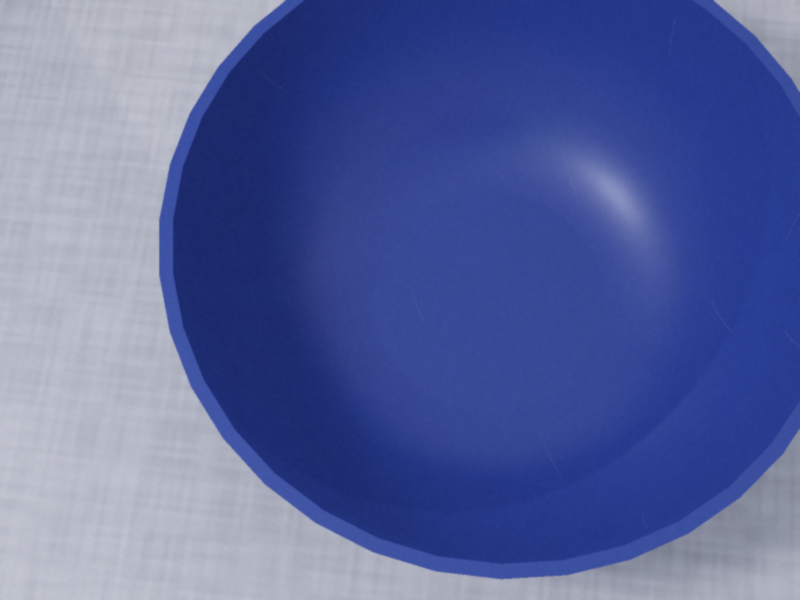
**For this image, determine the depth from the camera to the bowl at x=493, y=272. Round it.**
Around 31 cm

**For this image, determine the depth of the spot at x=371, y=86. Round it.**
Around 31 cm

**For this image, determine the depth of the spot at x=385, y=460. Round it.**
Around 29 cm

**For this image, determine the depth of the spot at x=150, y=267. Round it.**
Around 32 cm

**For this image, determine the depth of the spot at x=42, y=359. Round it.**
Around 31 cm

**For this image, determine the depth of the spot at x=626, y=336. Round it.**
Around 31 cm

